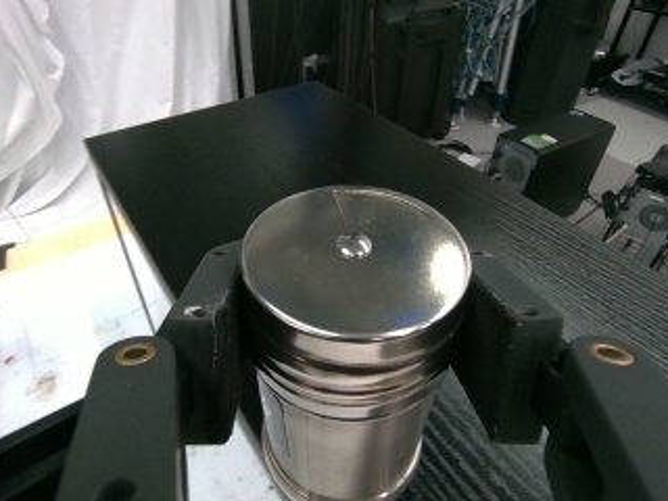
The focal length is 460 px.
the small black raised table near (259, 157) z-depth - 0.3 m
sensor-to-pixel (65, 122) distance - 1.6 m
